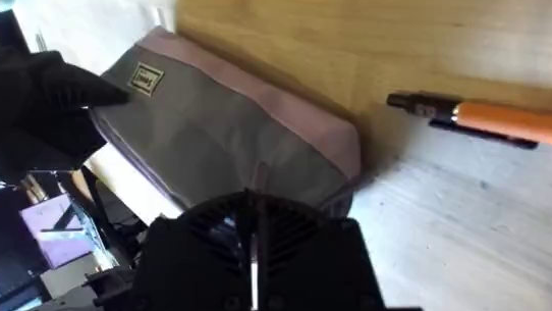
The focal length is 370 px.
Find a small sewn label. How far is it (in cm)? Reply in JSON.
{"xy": [148, 75], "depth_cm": 27.9}
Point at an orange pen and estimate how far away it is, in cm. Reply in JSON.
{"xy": [509, 124], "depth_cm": 15.6}
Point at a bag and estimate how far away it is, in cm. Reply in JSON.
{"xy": [216, 134], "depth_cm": 22.7}
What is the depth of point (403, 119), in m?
0.200
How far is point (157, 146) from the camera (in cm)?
23.3
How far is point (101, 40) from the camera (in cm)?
46.8
